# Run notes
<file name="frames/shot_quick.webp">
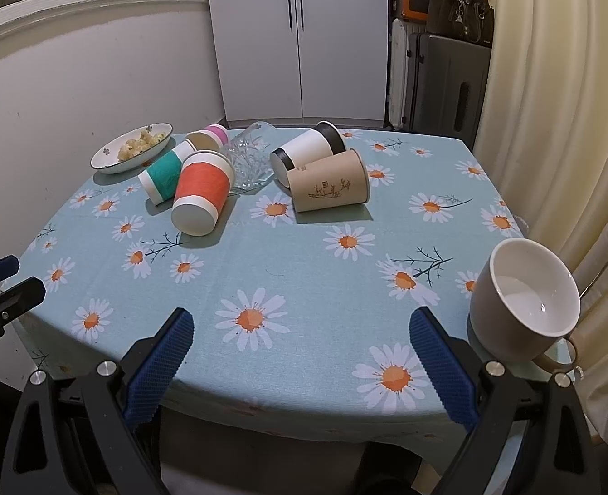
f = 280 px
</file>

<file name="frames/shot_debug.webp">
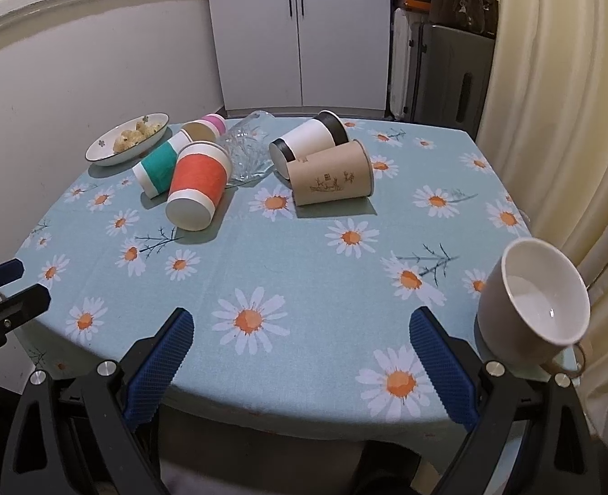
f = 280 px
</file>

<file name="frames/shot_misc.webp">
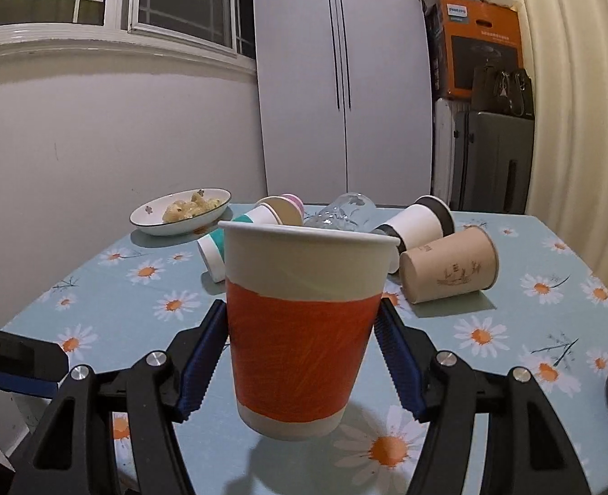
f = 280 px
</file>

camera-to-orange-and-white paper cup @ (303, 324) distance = 4 in.
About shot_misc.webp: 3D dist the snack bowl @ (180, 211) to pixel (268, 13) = 59 in.
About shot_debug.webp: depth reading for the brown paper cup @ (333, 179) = 11 in.
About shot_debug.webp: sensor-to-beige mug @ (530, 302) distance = 8 in.
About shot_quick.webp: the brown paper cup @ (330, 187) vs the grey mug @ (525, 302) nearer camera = The grey mug.
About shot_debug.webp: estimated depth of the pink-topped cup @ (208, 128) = 14 in.
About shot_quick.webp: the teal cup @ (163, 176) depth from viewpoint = 13 in.
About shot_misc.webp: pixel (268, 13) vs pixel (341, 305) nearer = Pixel (341, 305).
